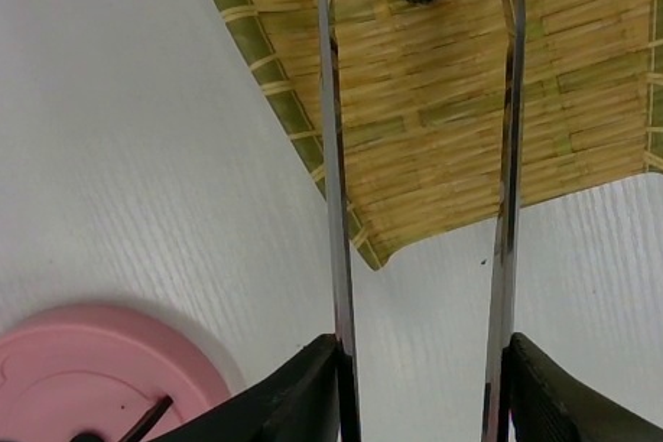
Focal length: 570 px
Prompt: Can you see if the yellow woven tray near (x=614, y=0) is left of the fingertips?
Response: no

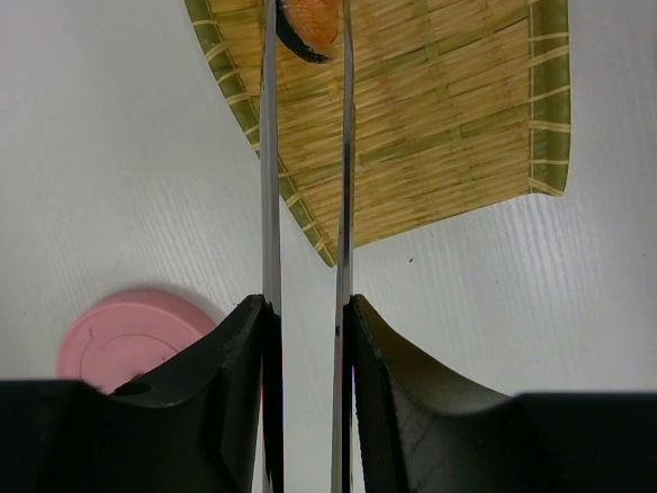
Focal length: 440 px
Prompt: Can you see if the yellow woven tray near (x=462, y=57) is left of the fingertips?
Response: no

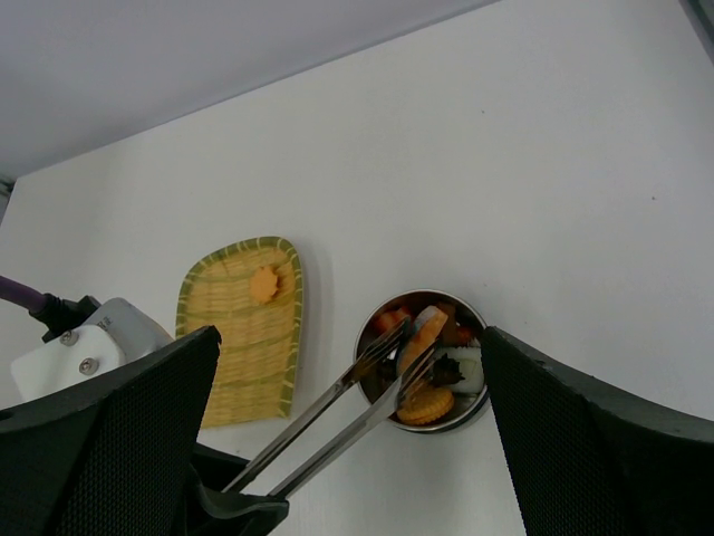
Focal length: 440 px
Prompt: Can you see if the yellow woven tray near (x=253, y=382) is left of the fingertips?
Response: yes

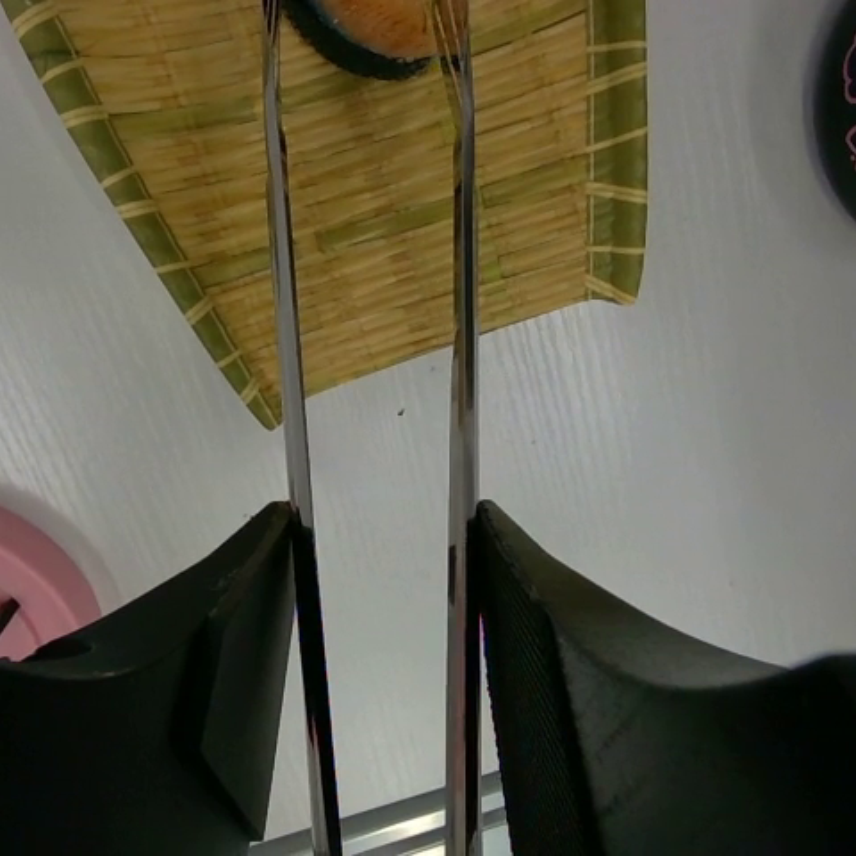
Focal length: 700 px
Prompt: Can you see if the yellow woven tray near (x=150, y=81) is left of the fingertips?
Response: yes

